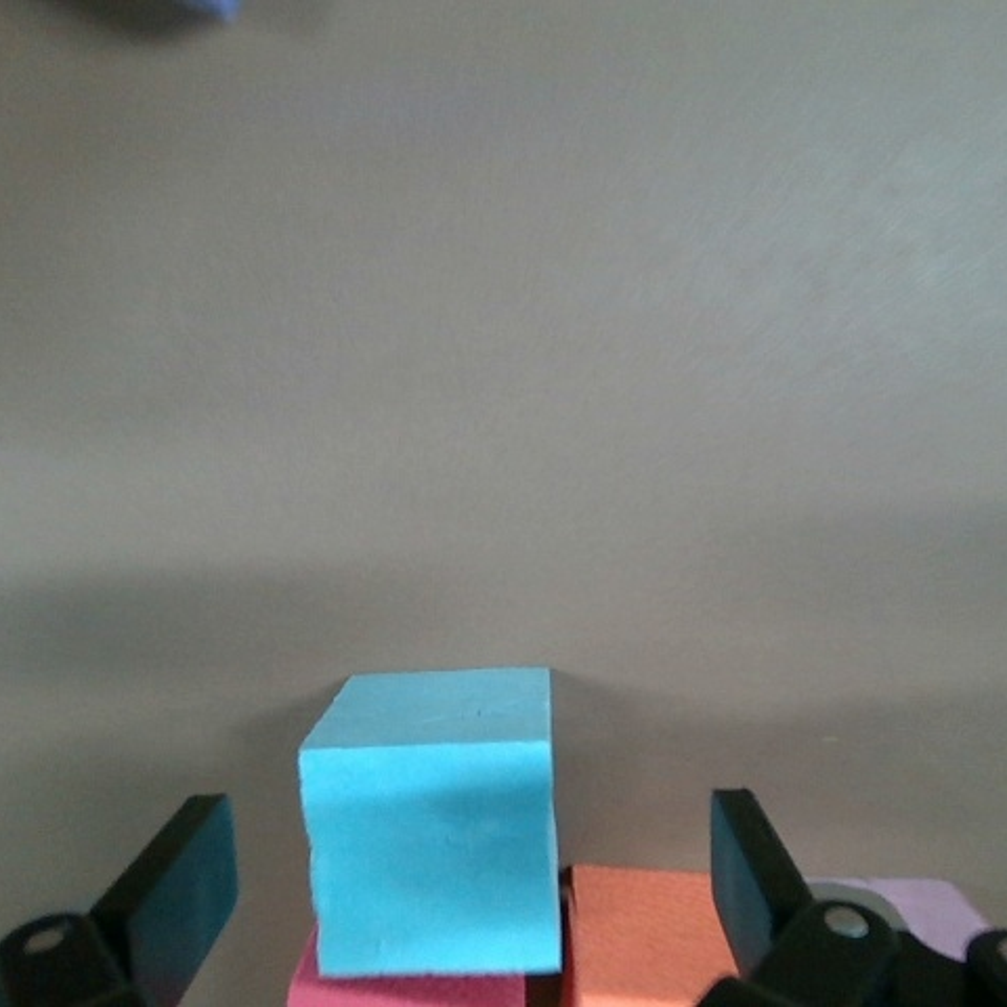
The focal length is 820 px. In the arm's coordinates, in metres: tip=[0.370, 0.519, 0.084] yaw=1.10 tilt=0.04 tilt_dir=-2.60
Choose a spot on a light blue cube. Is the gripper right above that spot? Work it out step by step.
Light blue cube: at (424, 764)
Going straight down, the gripper lands at: (485, 757)
Error right in the image ≈ -0.014 m
Error up in the image ≈ -0.001 m
Image right, in the arm's axes = (cos(yaw), sin(yaw)) = (cos(1.10), sin(1.10)) = (0.454, 0.891)
Image up, in the arm's axes = (-sin(yaw), cos(yaw)) = (-0.891, 0.454)
Move = error right × image right + error up × image up = -0.014 × (0.454, 0.891) + (-0.001) × (-0.891, 0.454) = (-0.005, -0.013) m
Goal = tip + move = (0.370, 0.519) + (-0.005, -0.013) = (0.365, 0.506) m
Distance to move = √((-0.005)² + (-0.013)²) = 0.014 m
Lined up (within 0.02 m)? 0.014 < 0.02, so yes
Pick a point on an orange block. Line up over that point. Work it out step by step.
Orange block: at (647, 938)
Going straight down, the gripper lands at: (485, 757)
Error right in the image ≈ 0.041 m
Error up in the image ≈ -0.069 m
Image right, in the arm's axes = (cos(yaw), sin(yaw)) = (cos(1.10), sin(1.10)) = (0.454, 0.891)
Image up, in the arm's axes = (-sin(yaw), cos(yaw)) = (-0.891, 0.454)
Move = error right × image right + error up × image up = 0.041 × (0.454, 0.891) + (-0.069) × (-0.891, 0.454) = (0.080, 0.005) m
Goal = tip + move = (0.370, 0.519) + (0.080, 0.005) = (0.450, 0.524) m
Distance to move = √(0.080² + 0.005²) = 0.080 m
Already lined up (within 0.02 m)? 0.080 ≥ 0.02, so no
